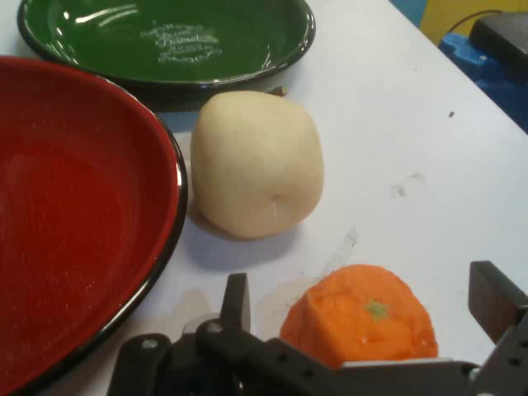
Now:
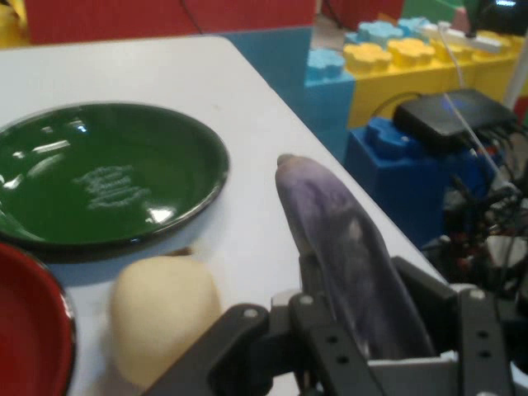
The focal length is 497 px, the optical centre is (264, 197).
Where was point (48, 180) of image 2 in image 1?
[114, 30]
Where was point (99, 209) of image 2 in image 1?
[169, 63]
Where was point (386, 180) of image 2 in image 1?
hidden
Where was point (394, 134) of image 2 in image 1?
[471, 52]
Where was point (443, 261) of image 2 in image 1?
hidden
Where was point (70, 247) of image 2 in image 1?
[144, 84]
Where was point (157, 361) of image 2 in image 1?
[248, 195]
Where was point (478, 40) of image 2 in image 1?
out of view
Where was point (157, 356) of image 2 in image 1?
[249, 189]
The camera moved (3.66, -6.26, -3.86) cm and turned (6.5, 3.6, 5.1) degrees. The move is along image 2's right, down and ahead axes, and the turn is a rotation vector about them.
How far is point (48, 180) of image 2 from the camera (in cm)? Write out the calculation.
In image 1: (114, 30)
Lens distortion: small
With the camera's turn undone = (114, 30) rotated by (-6.5, -3.6, -5.1) degrees = (72, 103)
Parallax in y = 103 − 180 = -77 px
Pixels from centre = 103 − 197 = -94 px
Depth = (focal length × move down − pixels from centre × move ahead) ÷ parallax = (497 × (-6.26) − (-94) × (-3.86)) ÷ (-77) = (-3111.22 − 362.84) ÷ (-77) = -3474.06 ÷ (-77) = 45.1 cm
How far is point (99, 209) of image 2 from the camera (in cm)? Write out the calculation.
In image 1: (169, 63)
Lens distortion: small
With the camera's turn undone = (169, 63) rotated by (-6.5, -3.6, -5.1) degrees = (130, 131)
Parallax in y = 131 − 209 = -78 px
Pixels from centre = 131 − 197 = -66 px
Depth = (focal length × move down − pixels from centre × move ahead) ÷ parallax = (497 × (-6.26) − (-66) × (-3.86)) ÷ (-78) = (-3111.22 − 254.76) ÷ (-78) = -3365.98 ÷ (-78) = 43.2 cm
